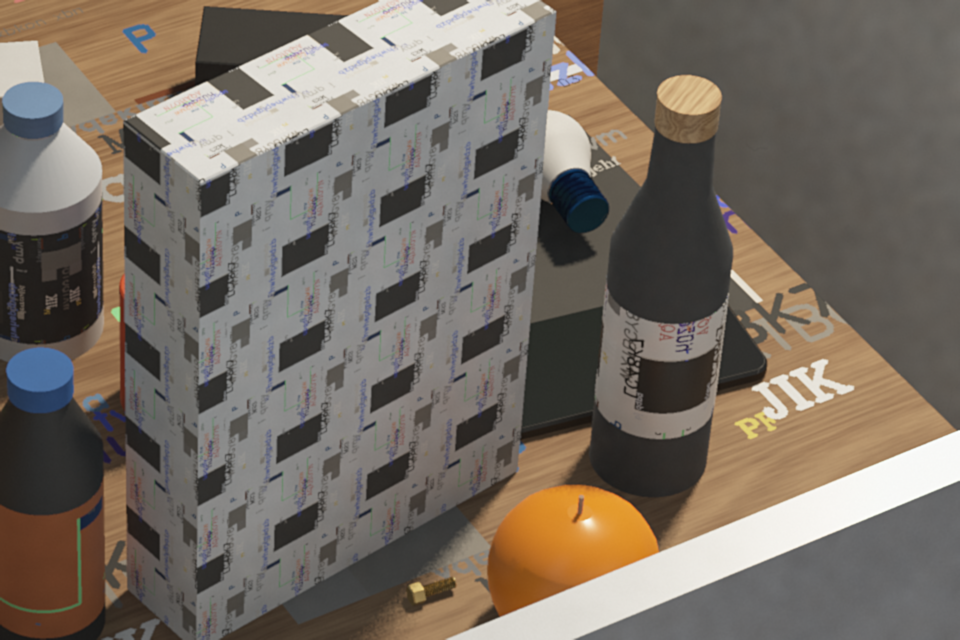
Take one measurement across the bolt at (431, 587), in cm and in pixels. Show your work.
Actual size ≈ 2.6 cm
Edge pixels: (407, 596), (455, 580)
Apparent size = sqrt((455 - 407)^2 + (596 - 580)^2) = 51 px
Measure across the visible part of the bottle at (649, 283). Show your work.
Actual size ≈ 5.9 cm
Edge pixels: (606, 279), (728, 292)
Apparent size = sqrt((728 - 606)^2 + (292 - 279)^2) = 123 px
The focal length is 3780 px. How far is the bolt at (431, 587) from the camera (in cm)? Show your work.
Distance from the camera = focal length * actual size / apparent size = 3780 * 2.6 / 51 = 192.7 cm
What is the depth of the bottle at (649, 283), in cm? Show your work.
Distance from the camera = focal length * actual size / apparent size = 3780 * 5.9 / 123 = 181.3 cm
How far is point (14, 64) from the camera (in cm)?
205.7
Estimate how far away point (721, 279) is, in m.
1.817
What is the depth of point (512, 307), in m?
1.823
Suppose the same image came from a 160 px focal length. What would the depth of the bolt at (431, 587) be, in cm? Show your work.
Distance from the camera = focal length * actual size / apparent size = 160 * 2.6 / 51 = 8.2 cm
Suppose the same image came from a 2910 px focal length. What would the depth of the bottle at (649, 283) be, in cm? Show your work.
Distance from the camera = focal length * actual size / apparent size = 2910 * 5.9 / 123 = 139.6 cm
